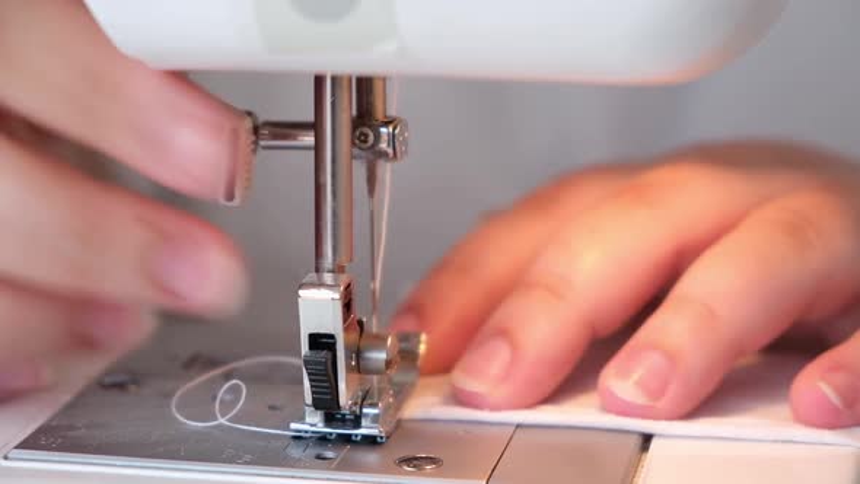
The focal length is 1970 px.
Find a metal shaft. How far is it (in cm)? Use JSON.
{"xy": [333, 172], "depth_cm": 37.3}
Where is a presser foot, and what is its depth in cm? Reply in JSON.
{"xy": [370, 401], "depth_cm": 38.6}
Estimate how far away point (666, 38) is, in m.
0.331
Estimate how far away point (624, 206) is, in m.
0.433
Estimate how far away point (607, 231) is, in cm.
42.5
